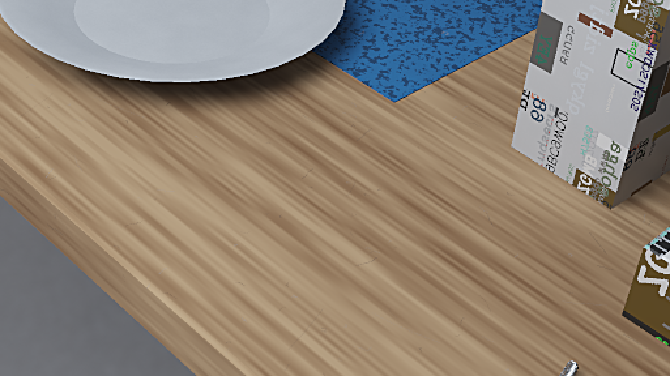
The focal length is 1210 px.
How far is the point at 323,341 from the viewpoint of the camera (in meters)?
0.489

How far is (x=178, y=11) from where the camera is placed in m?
0.667

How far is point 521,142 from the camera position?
59.5 cm

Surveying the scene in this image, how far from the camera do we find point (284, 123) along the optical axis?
60.2 centimetres

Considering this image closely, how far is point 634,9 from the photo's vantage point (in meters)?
0.515

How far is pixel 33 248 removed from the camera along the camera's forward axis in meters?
1.497

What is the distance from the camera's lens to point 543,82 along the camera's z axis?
0.569 meters

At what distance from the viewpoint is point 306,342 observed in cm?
48.7

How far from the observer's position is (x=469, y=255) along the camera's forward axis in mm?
537
